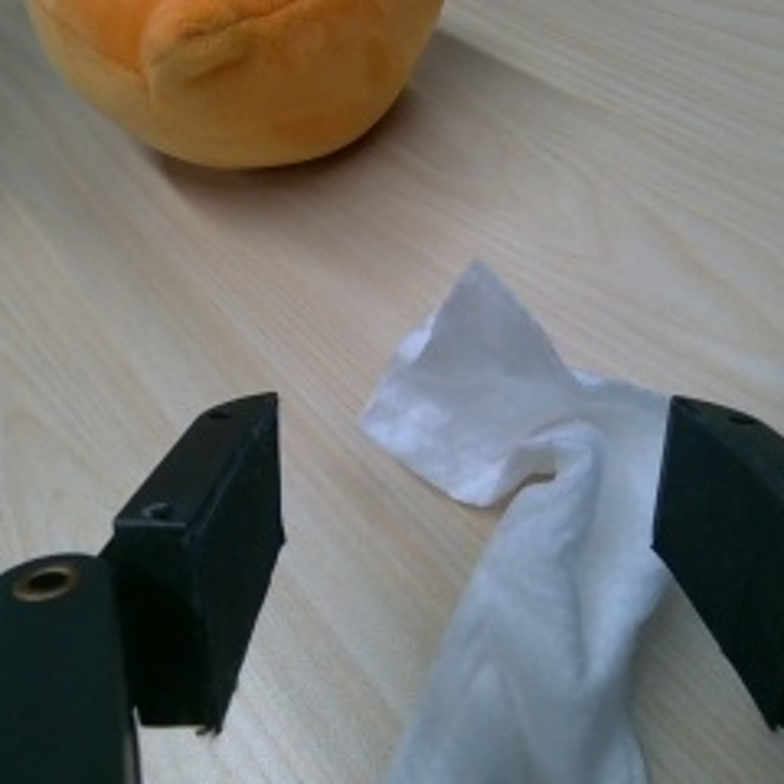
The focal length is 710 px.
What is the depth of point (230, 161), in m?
0.233
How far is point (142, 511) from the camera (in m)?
0.070
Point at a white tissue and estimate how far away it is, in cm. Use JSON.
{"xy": [494, 419], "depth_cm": 16.4}
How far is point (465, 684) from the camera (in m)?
0.131
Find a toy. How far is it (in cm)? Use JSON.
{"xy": [246, 83], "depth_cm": 20.3}
